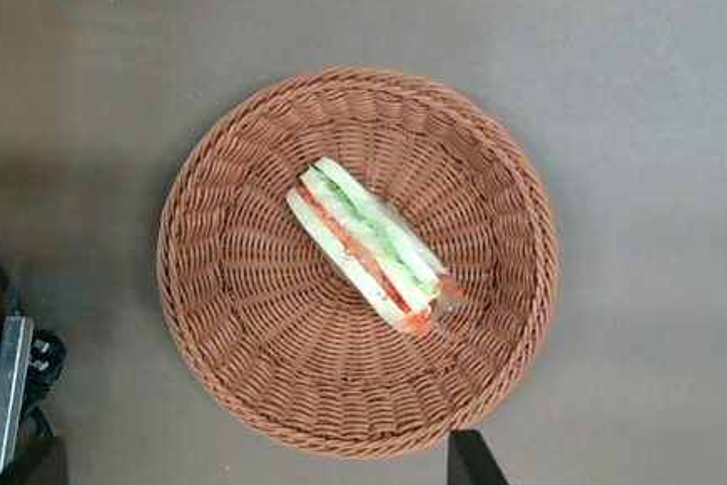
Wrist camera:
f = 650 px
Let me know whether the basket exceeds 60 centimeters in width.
no
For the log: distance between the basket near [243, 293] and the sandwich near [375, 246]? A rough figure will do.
approximately 15 centimeters
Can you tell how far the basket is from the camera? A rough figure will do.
approximately 52 centimeters
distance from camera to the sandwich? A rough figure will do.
approximately 42 centimeters
